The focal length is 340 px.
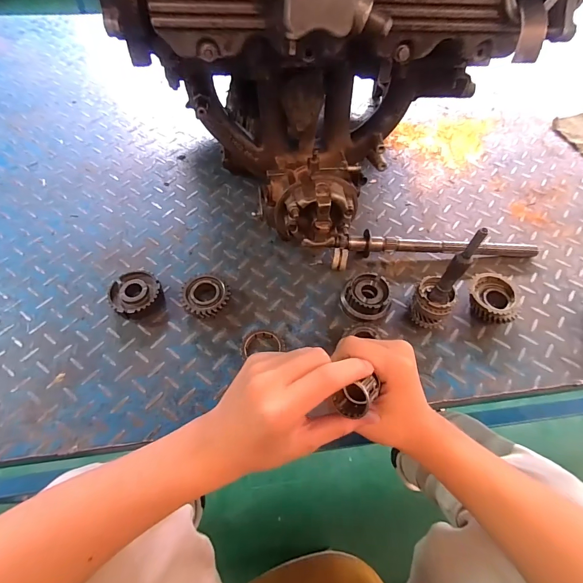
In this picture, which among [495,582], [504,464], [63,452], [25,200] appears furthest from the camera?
[25,200]

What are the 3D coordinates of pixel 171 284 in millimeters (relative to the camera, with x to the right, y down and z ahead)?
(-178, -11, 502)

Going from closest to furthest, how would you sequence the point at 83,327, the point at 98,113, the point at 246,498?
the point at 83,327, the point at 98,113, the point at 246,498

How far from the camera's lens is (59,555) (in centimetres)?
23.9

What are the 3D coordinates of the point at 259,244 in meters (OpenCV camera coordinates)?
(-0.052, -0.075, 0.544)

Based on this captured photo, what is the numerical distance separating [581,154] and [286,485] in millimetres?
1057

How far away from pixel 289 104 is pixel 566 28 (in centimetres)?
29.5

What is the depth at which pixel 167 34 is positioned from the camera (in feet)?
0.966

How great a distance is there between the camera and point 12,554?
0.236 m

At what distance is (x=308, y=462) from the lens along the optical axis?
3.327 ft

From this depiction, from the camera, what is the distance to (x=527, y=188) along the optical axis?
623 mm

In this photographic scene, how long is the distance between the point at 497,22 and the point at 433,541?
549mm

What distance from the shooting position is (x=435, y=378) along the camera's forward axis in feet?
1.444

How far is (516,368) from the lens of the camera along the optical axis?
449mm

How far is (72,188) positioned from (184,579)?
0.605m

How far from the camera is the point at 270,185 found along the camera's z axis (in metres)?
0.491

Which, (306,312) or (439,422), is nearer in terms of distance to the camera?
(439,422)

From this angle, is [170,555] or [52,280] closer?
[170,555]

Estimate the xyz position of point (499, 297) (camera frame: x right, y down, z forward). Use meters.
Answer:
(0.294, 0.008, 0.480)

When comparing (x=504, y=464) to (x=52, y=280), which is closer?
(x=504, y=464)

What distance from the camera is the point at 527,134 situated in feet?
2.273

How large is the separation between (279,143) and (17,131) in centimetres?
55.0

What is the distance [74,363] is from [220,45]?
0.401 metres
